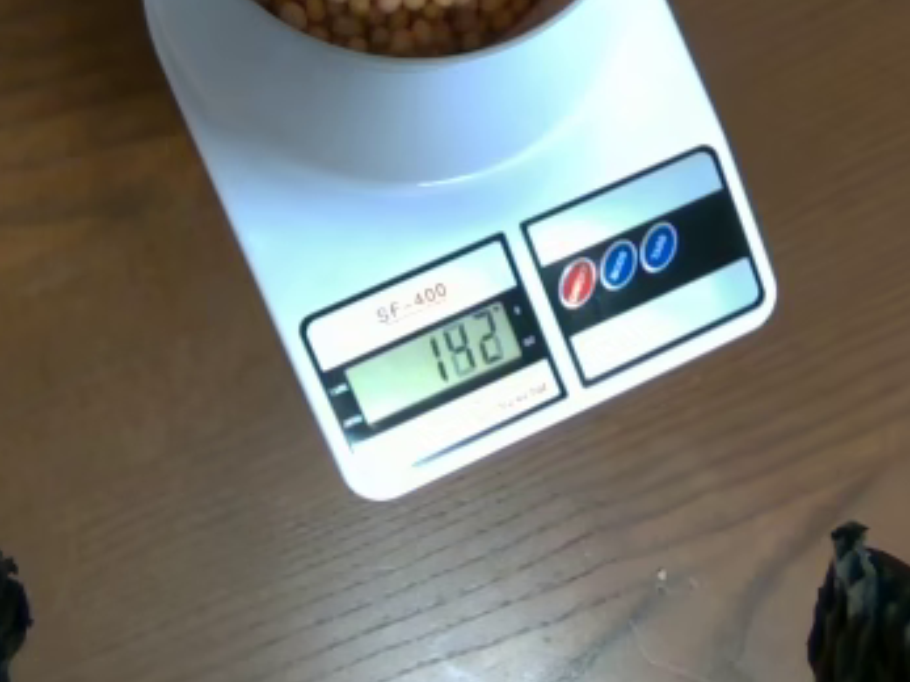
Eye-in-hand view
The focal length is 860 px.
finger-to-scale at pixel (457, 219) gap = 171 mm
the display at pixel (423, 355) distance along gripper axis = 153 mm
